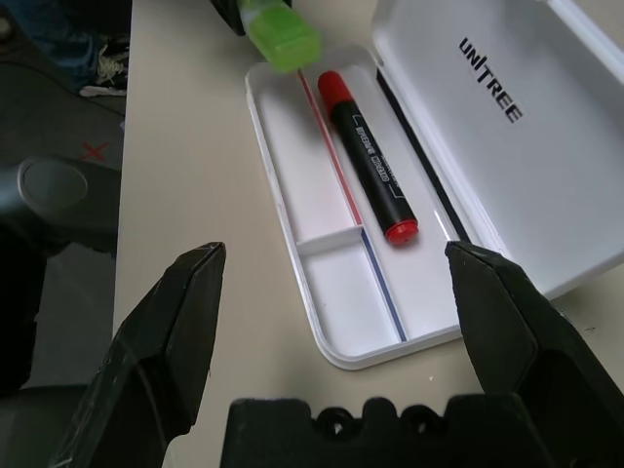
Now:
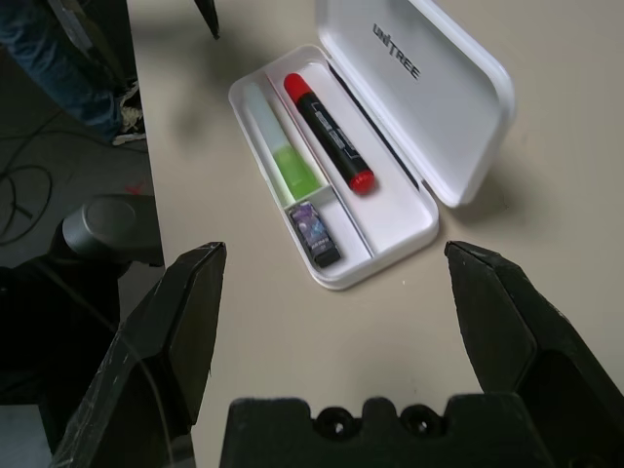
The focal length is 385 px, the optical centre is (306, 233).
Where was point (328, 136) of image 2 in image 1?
[367, 161]
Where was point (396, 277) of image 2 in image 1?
[427, 370]
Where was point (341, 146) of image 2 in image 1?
[385, 179]
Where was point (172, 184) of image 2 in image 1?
[147, 171]
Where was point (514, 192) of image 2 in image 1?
[585, 291]
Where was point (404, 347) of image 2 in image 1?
out of view
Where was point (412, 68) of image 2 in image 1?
[511, 107]
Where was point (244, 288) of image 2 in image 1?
[220, 338]
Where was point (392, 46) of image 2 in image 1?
[485, 72]
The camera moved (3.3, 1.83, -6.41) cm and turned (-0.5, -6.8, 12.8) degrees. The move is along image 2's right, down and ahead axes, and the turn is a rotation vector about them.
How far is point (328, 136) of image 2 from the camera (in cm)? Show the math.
Same point in image 1: (367, 161)
Lens distortion: small
With the camera's turn undone = (367, 161) rotated by (0.5, 6.8, -12.8) degrees = (396, 139)
Disparity in x = 396 − 328 = 68 px
Pixels from centre = 396 − 306 = 90 px
Depth = (focal length × move right − pixels from centre × move ahead) / disparity = (385 × 3.3 − 90 × (-6.41)) / 68 = (1270.5 − (-576.9)) / 68 = 1847.4 / 68 = 27.2 cm
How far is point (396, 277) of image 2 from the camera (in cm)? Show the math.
Same point in image 1: (427, 370)
Lens distortion: small
With the camera's turn undone = (427, 370) rotated by (0.5, 6.8, -12.8) degrees = (508, 336)
Disparity in x = 508 − 396 = 112 px
Pixels from centre = 508 − 306 = 202 px
Depth = (focal length × move right − pixels from centre × move ahead) / disparity = (385 × 3.3 − 202 × (-6.41)) / 112 = (1270.5 − (-1294.82)) / 112 = 2565.32 / 112 = 22.9 cm
